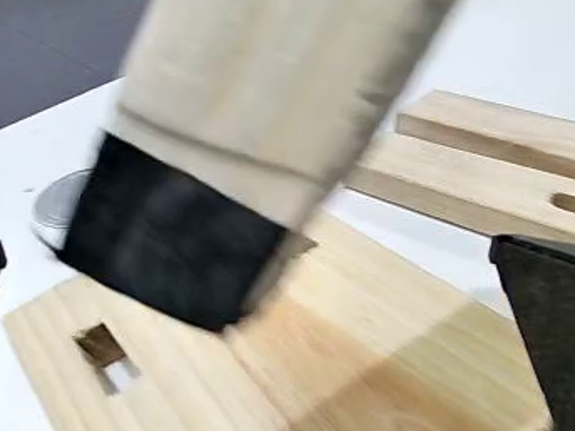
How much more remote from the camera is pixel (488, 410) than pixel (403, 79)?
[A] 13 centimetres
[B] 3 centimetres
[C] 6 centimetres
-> C
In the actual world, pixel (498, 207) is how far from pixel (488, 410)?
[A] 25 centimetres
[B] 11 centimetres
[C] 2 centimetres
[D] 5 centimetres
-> B
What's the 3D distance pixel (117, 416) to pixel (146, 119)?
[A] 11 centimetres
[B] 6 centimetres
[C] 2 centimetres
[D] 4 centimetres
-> A
